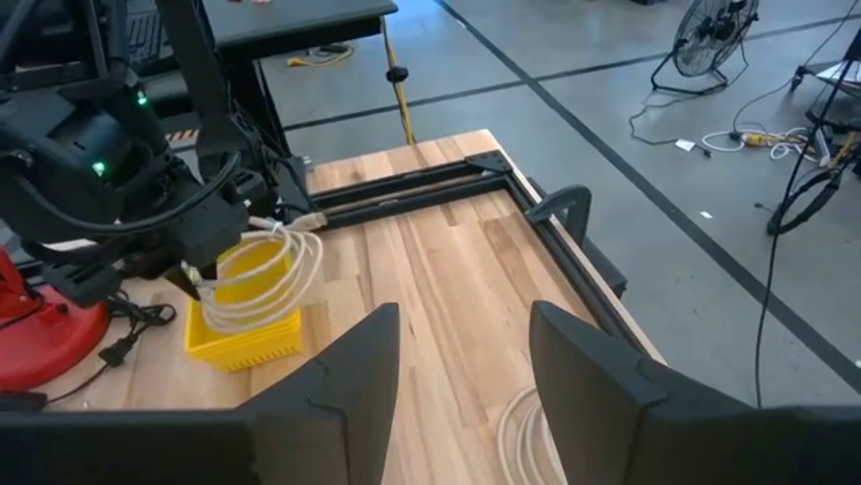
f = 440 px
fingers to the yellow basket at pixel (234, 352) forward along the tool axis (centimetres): 29
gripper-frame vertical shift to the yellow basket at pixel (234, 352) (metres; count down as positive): 0.21
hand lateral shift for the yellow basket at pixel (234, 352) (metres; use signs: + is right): -0.21
